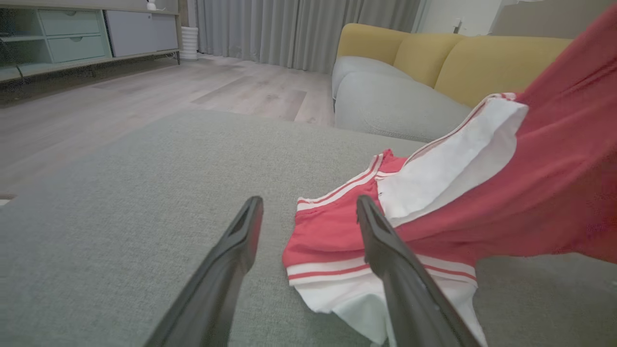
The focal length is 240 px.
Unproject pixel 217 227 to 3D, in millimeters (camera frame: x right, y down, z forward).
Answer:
(-83, 40, 214)

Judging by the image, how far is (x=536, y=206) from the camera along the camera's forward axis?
6.51 inches

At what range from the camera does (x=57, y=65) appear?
4.492 feet

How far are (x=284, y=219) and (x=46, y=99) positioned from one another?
1977 millimetres

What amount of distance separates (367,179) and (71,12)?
2.18 meters

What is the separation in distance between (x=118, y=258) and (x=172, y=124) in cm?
28.8

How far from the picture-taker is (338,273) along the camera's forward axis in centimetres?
18.3

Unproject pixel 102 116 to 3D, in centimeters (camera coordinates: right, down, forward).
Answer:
(-111.5, -36.3, 123.3)

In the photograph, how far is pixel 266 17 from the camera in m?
3.21

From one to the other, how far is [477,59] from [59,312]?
155.6cm

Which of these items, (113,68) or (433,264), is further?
(113,68)

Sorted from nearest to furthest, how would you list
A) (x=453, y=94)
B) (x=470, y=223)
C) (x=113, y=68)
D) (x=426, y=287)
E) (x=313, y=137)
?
(x=426, y=287) < (x=470, y=223) < (x=313, y=137) < (x=453, y=94) < (x=113, y=68)

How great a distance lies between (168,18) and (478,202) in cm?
303.2

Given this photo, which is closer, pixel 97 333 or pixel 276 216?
pixel 97 333

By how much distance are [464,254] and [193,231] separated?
23.9 centimetres

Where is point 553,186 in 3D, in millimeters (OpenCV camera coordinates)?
(171, 2, 156)

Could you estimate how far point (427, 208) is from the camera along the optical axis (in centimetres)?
18.7

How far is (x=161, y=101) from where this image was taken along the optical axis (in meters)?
1.54

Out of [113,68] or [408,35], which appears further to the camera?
[408,35]

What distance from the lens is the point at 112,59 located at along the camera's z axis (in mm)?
1721

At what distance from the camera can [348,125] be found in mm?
833

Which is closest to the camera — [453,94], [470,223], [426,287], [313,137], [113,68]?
[426,287]

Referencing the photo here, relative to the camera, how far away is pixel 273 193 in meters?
0.26
